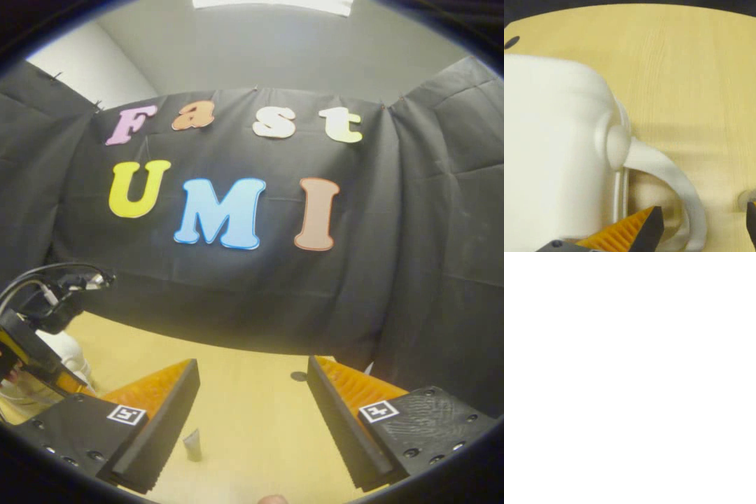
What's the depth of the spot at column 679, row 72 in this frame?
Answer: The depth at the spot at column 679, row 72 is 29.7 centimeters.
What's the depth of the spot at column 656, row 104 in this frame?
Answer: The depth at the spot at column 656, row 104 is 27.7 centimeters.
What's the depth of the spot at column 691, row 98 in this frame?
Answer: The depth at the spot at column 691, row 98 is 27.5 centimeters.
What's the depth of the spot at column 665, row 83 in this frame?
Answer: The depth at the spot at column 665, row 83 is 29.2 centimeters.
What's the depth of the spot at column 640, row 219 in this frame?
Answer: The depth at the spot at column 640, row 219 is 12.2 centimeters.
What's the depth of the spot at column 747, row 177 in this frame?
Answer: The depth at the spot at column 747, row 177 is 21.0 centimeters.
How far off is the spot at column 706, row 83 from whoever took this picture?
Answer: The spot at column 706, row 83 is at a depth of 28.2 centimeters.
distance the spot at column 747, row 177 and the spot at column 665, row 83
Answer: From the spot at column 747, row 177 to the spot at column 665, row 83 it is 20.1 centimeters.
